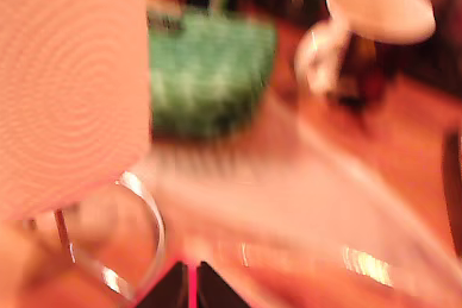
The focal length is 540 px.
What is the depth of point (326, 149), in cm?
40.9
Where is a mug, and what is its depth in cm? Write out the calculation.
Position in the image: (382, 14)
Edges: (323, 20), (410, 58)
Span in the image = sqrt((410 - 323)^2 + (58 - 20)^2) = 95 px
Actual span ≈ 7.1 cm
Depth = focal length * actual span / span in the image = 540 * 7.1 / 95 = 40.4 cm
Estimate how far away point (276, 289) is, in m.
0.32
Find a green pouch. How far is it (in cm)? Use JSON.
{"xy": [211, 61], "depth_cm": 39.3}
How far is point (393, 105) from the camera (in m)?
0.46
